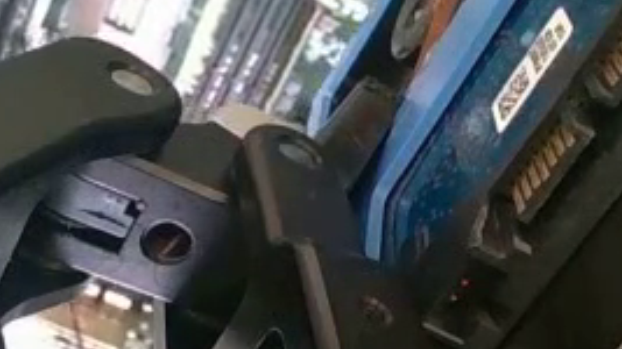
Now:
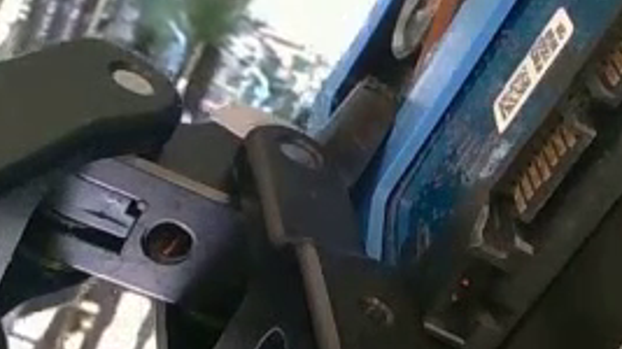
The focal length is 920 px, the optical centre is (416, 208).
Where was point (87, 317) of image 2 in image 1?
out of view
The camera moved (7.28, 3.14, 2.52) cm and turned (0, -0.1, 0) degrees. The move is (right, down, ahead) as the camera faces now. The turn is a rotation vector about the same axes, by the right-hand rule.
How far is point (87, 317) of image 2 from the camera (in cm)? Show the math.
Same point in image 1: out of view, so can't triangulate
Depth by eye ≈ 46.0 cm
